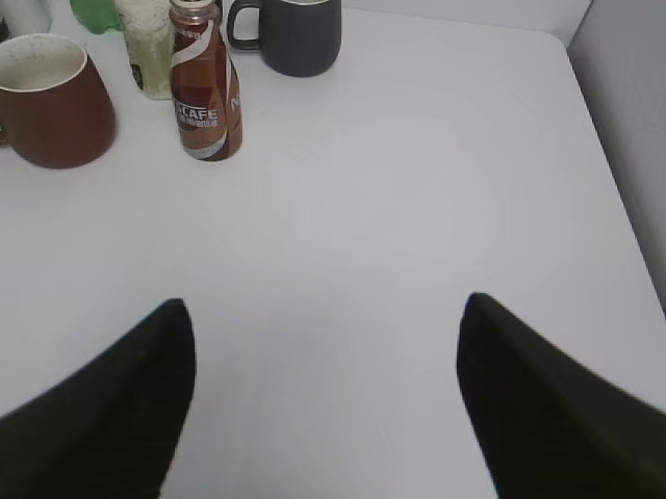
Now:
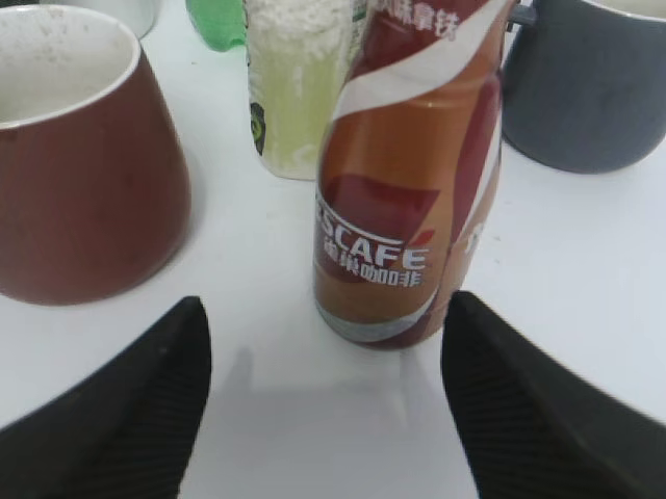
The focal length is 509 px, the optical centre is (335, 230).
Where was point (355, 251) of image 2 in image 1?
[191, 115]
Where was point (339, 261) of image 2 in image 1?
[186, 121]
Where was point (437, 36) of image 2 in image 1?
[195, 39]
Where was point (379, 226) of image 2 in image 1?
[196, 103]
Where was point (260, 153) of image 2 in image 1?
[141, 89]
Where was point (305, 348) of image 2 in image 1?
[183, 165]
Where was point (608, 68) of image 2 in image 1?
[293, 27]
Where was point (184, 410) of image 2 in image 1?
on the gripper
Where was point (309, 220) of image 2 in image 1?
[174, 117]
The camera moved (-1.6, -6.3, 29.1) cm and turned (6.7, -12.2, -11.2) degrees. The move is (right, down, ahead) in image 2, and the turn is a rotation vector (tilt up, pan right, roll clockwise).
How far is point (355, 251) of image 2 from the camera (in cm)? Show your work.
Match in image 1: (191, 115)
Lens distortion: small
With the camera's turn undone = (191, 115) rotated by (-6.7, 12.2, 11.2) degrees = (322, 165)
Disparity in y = 165 − 251 = -86 px
Pixels from centre = 165 − 230 = -65 px
Depth = (focal length × move down − pixels from centre × move ahead) ÷ disparity = (509 × (-6.3) − (-65) × 29.1) ÷ (-86) = (-3206.7 − (-1891.5)) ÷ (-86) = -1315.2 ÷ (-86) = 15.3 cm
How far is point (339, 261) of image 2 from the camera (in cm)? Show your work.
Match in image 1: (186, 121)
Lens distortion: small
With the camera's turn undone = (186, 121) rotated by (-6.7, 12.2, 11.2) degrees = (316, 169)
Disparity in y = 169 − 261 = -92 px
Pixels from centre = 169 − 230 = -61 px
Depth = (focal length × move down − pixels from centre × move ahead) ÷ disparity = (509 × (-6.3) − (-61) × 29.1) ÷ (-92) = (-3206.7 − (-1775.1)) ÷ (-92) = -1431.6 ÷ (-92) = 15.6 cm
